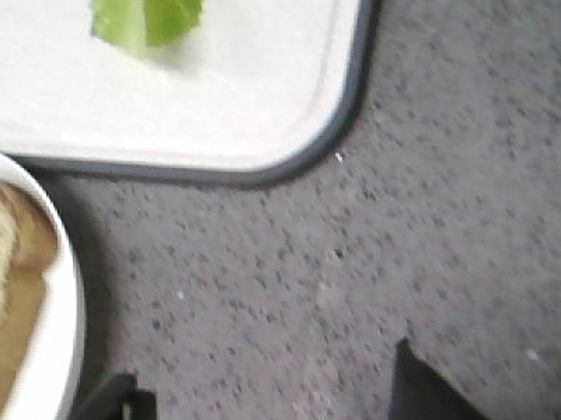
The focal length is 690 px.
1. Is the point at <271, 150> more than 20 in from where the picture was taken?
no
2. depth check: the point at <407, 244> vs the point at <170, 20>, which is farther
the point at <170, 20>
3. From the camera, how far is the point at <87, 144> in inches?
about 11.8 in
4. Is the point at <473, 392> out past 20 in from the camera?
no
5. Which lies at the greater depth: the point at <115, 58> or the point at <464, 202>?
the point at <115, 58>
